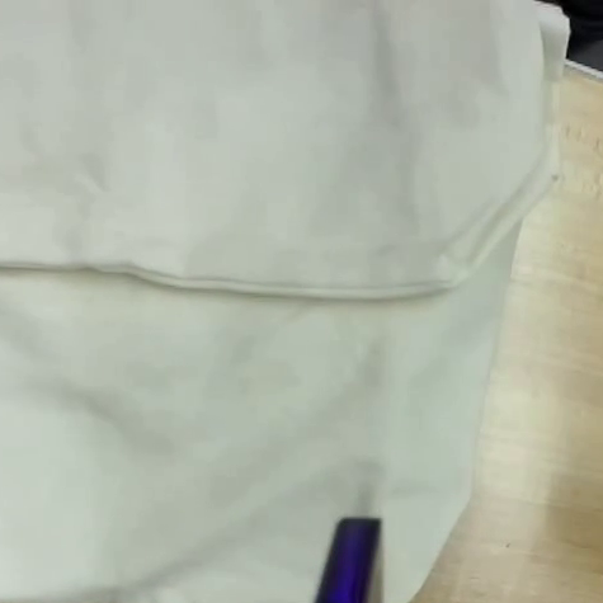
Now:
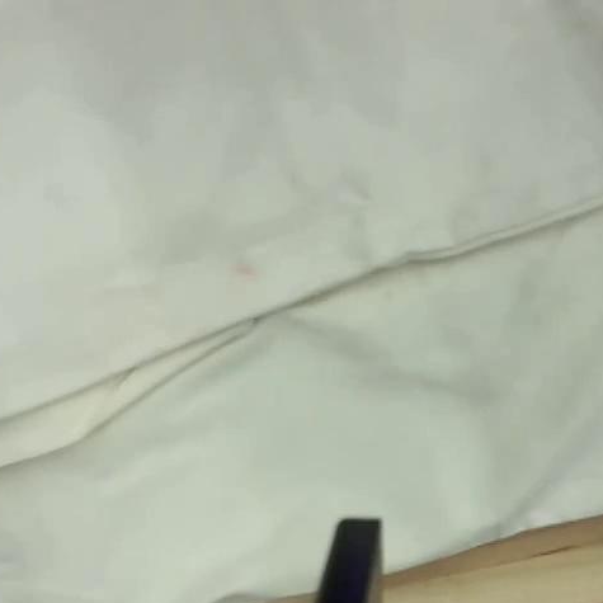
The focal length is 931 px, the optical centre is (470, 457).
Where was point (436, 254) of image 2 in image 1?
[157, 277]
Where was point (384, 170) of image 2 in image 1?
[135, 171]
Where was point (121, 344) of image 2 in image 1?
out of view
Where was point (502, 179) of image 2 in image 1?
[259, 232]
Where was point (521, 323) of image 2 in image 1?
[224, 383]
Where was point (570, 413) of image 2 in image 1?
[241, 496]
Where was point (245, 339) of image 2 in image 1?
out of view
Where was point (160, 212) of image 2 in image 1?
out of view
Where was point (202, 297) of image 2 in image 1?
out of view
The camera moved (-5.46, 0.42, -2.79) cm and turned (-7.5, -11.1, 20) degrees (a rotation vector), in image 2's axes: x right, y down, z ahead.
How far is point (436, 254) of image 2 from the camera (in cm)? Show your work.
In image 1: (157, 277)
Lens distortion: small
Without the rotation = (157, 277) rotated by (7.5, 11.1, -20) degrees = (277, 248)
Shift in x = 277 - 436 = -159 px
Pixels from centre = 277 - 470 = -193 px
Depth = (focal length * move right - pixels from centre * move ahead) / shift = (931 * (-5.46) - (-193) * (-2.79)) / (-159) = (-5083.26 - 538.47) / (-159) = -5621.73 / (-159) = 35.4 cm
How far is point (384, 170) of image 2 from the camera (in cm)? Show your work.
In image 1: (135, 171)
Lens distortion: small
Without the rotation = (135, 171) rotated by (7.5, 11.1, -20) degrees = (220, 157)
Shift in x = 220 - 384 = -164 px
Pixels from centre = 220 - 470 = -250 px
Depth = (focal length * move right - pixels from centre * move ahead) / shift = (931 * (-5.46) - (-250) * (-2.79)) / (-164) = (-5083.26 - 697.5) / (-164) = -5780.76 / (-164) = 35.2 cm
